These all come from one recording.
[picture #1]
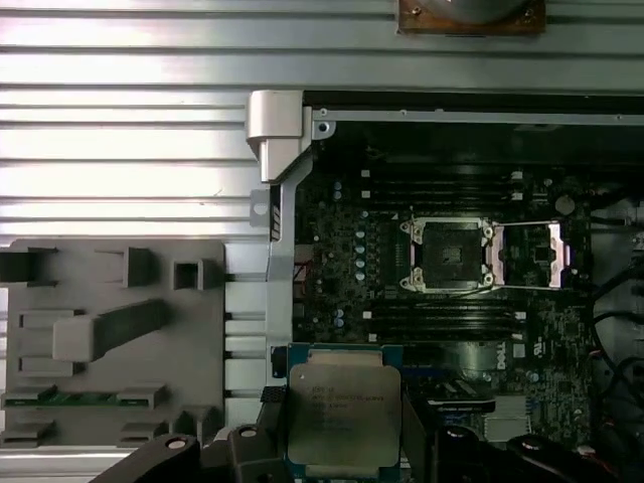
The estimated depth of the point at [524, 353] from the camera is 16 inches.
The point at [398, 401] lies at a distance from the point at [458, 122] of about 7 inches.
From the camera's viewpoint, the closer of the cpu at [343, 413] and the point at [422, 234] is the cpu at [343, 413].
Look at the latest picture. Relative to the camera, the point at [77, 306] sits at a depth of 16 inches.
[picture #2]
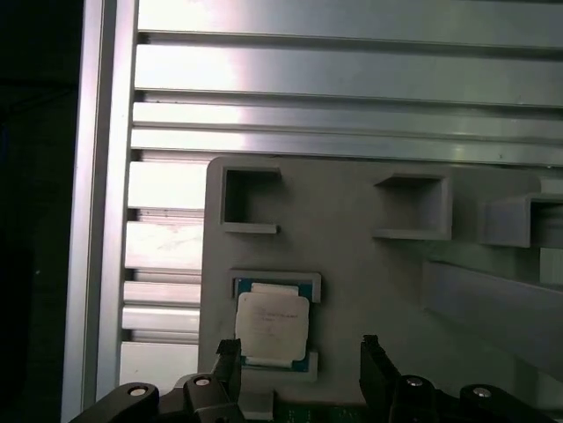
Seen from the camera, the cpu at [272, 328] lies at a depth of 8 inches.
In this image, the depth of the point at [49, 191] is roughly 43 inches.
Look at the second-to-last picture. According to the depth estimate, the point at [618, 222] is 16 inches from the camera.
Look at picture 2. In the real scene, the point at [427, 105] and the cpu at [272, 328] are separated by 7 inches, point to point.
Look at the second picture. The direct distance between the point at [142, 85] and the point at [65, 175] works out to 40 inches.
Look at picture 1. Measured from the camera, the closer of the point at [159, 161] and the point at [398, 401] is the point at [398, 401].
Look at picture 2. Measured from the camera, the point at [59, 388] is 42 inches away.
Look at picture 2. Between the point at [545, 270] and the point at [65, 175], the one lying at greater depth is the point at [65, 175].
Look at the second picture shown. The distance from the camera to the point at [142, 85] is 9 inches.
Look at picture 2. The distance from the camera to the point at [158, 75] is 9 inches.
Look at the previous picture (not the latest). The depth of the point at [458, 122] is 10 inches.
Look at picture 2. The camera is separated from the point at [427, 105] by 9 inches.
